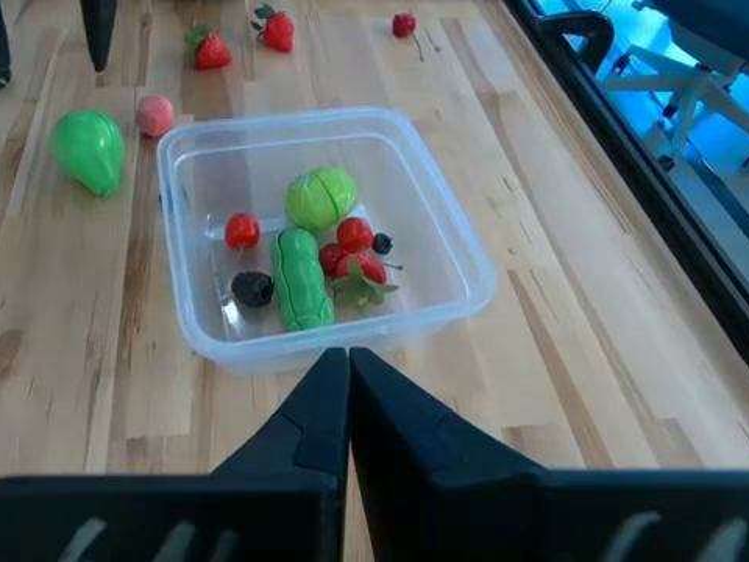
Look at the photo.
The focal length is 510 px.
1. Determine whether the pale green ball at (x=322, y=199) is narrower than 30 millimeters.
no
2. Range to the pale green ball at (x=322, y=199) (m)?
0.340 meters
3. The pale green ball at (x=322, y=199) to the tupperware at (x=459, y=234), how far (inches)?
3.7 inches
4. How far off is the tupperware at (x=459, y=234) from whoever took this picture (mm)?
296 millimeters
